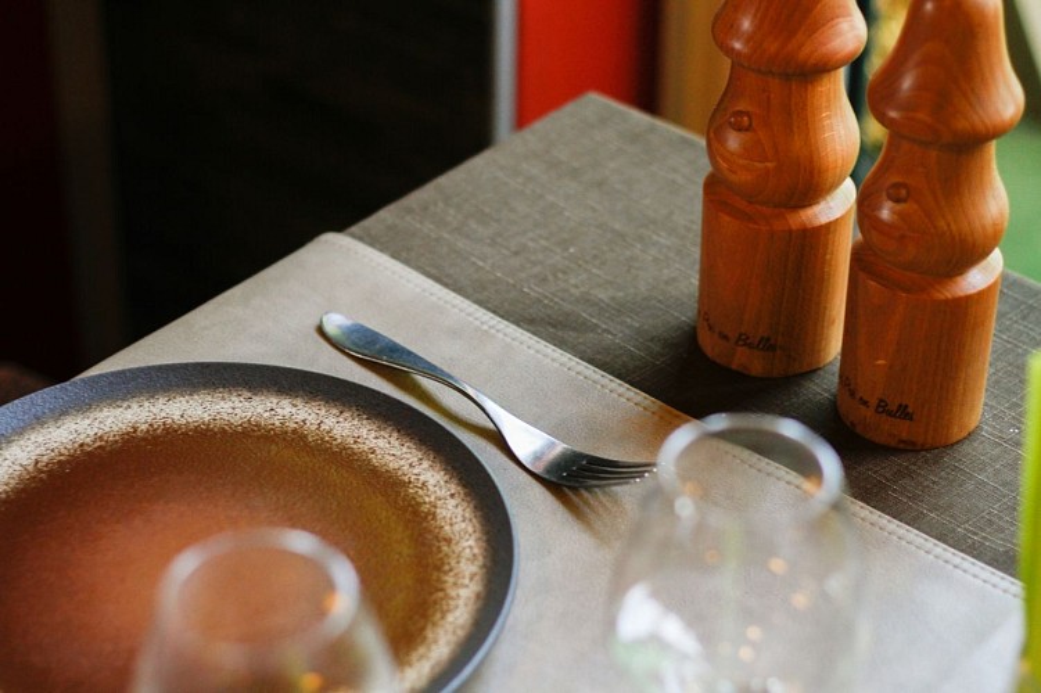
Q1. How far into the scene is the stainless steel fork, counting from the camera?
a: 154.2 centimetres
b: 62.5 centimetres
c: 98.2 centimetres
d: 242.1 centimetres
A1. c

Q2. Please determine how far apart the stainless steel fork near (505, 422) and the glass rim near (275, 542) are.
a: 50.2 centimetres
b: 27.4 centimetres
A2. b

Q3. The fork handle closer than 200 centimetres to the lens?
a: Yes
b: No
A3. a

Q4. What's the camera's distance to the wooden grinder base near (915, 351)?
a: 94.7 centimetres
b: 36.5 centimetres
c: 22.6 centimetres
d: 58.7 centimetres
A4. a

Q5. What's the distance to point (319, 563) from the camera position?
a: 34.2 centimetres
b: 71.8 centimetres
A5. b

Q6. I'm trying to figure out how much farther back point (257, 334) is than point (552, 568). Any idea?
a: 14.2 centimetres
b: 62.1 centimetres
c: 29.7 centimetres
d: 130.0 centimetres
A6. a

Q7. Pick the farther one: the glass rim near (275, 542) or point (674, 257).
a: the glass rim near (275, 542)
b: point (674, 257)
A7. b

Q8. Work out how far the fork handle near (392, 354) is from the wooden grinder base near (915, 351).
a: 24.7 centimetres
b: 38.4 centimetres
A8. a

